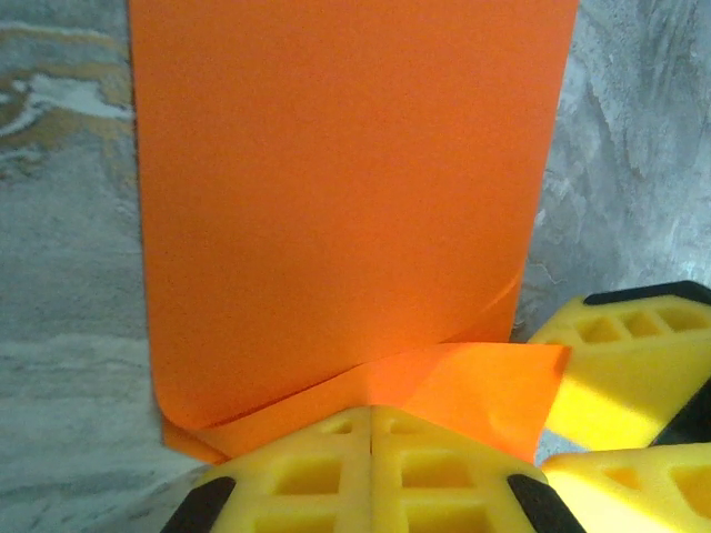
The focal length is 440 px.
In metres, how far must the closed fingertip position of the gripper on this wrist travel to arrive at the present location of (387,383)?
0.011

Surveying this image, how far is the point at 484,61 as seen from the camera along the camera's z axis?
0.093m

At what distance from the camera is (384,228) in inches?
3.33

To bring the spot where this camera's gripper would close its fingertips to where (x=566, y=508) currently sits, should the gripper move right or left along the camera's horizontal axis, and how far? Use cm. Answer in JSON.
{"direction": "right", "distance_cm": 2.5}

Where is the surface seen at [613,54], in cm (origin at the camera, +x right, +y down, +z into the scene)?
(8.1, -6.8, 13.8)

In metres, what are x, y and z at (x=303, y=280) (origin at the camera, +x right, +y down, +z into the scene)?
(-0.010, 0.002, 0.074)

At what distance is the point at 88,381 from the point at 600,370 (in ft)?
0.382

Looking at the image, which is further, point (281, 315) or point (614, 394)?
point (614, 394)

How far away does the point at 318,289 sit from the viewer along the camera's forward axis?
77mm

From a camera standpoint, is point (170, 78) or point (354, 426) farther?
point (354, 426)

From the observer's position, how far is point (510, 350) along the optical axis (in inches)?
4.61

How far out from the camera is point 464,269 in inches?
4.17

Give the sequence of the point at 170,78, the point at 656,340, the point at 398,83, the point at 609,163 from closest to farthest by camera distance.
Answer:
1. the point at 170,78
2. the point at 398,83
3. the point at 656,340
4. the point at 609,163

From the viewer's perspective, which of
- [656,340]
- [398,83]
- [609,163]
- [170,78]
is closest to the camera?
[170,78]

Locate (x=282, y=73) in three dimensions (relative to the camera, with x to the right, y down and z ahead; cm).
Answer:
(-1.1, -2.8, 6.3)

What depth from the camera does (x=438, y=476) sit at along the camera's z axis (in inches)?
2.81

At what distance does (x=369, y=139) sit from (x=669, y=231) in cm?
23.2

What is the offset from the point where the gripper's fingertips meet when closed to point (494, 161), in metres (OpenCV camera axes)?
(0.031, -0.060, 0.012)

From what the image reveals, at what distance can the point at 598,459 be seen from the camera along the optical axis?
0.293ft

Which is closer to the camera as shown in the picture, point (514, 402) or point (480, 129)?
point (480, 129)

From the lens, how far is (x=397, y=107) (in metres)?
0.079

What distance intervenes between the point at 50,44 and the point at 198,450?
57mm

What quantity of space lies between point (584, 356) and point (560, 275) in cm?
4.1

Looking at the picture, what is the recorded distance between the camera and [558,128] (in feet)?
0.406

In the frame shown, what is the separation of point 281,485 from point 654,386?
0.344 feet

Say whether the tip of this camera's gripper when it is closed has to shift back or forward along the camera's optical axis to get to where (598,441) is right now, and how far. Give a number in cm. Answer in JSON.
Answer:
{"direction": "forward", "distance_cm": 3.8}

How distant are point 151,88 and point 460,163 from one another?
6.4cm
